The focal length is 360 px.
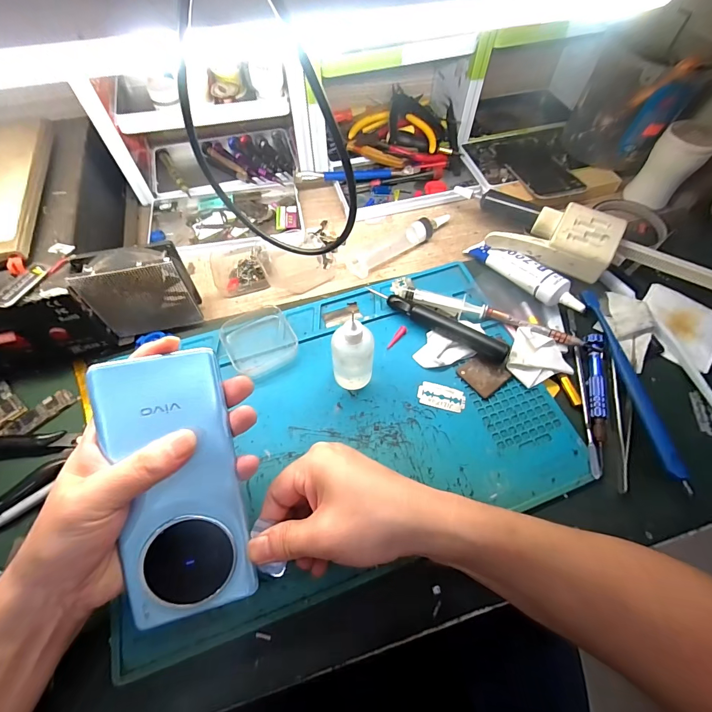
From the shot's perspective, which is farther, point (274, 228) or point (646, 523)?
point (274, 228)

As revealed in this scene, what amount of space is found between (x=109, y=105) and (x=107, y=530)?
404 millimetres

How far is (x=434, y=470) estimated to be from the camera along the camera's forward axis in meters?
0.299

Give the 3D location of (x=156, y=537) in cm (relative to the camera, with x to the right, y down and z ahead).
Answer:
(-12.4, 11.3, 22.5)

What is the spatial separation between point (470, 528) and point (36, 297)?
35.2 centimetres

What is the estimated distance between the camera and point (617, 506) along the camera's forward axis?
0.942 feet

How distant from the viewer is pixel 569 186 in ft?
1.460

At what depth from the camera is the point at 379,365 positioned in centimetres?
34.8

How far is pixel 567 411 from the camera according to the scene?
1.068ft

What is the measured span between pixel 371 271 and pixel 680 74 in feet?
1.237

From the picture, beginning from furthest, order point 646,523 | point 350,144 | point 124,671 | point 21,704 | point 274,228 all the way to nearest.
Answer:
1. point 350,144
2. point 274,228
3. point 646,523
4. point 124,671
5. point 21,704

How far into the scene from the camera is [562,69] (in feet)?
1.817

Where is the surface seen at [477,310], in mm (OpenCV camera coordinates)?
(121, -45, 360)

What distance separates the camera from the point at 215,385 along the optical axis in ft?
0.781

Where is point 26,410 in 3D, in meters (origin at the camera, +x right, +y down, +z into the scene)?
(-0.294, 0.048, 0.324)

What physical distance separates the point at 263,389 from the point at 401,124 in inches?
16.41

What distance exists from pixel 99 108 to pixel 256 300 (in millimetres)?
240

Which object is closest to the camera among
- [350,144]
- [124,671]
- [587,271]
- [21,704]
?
[21,704]

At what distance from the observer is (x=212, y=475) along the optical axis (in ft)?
0.775

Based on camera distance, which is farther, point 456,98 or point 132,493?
point 456,98

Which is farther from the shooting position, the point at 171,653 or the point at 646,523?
the point at 646,523

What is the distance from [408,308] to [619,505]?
0.238 meters

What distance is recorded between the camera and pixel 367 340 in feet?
0.948
